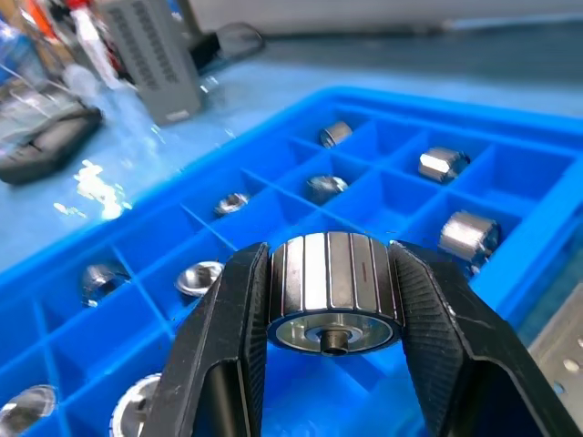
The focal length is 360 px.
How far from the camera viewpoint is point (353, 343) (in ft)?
0.302

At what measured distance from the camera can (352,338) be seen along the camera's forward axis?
8.9 centimetres

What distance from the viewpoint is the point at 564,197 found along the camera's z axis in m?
0.157

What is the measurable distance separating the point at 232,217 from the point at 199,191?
50 millimetres

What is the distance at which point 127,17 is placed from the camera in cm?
46.7

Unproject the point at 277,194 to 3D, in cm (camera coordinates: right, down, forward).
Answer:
(-0.6, -1.9, 25.7)

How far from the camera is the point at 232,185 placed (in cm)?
29.2

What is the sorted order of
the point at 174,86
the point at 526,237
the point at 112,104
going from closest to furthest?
1. the point at 526,237
2. the point at 174,86
3. the point at 112,104

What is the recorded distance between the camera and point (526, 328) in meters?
0.156

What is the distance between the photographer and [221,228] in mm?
240

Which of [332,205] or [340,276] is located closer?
[340,276]

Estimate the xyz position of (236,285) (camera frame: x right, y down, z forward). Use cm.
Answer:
(-1.0, 1.3, 7.5)

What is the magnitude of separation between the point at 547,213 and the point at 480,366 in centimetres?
12.7

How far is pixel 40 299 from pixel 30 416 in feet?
0.261

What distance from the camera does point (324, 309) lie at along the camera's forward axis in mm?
78

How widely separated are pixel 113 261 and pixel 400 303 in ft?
0.712

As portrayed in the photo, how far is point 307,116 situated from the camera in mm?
317

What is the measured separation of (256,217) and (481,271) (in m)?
0.149

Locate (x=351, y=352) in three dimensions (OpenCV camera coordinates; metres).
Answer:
(0.017, 0.035, 0.097)

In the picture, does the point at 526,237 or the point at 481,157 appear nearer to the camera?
the point at 526,237

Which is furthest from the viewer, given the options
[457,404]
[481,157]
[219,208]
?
[219,208]

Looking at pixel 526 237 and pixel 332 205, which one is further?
pixel 332 205

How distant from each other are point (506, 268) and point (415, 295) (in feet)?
0.262
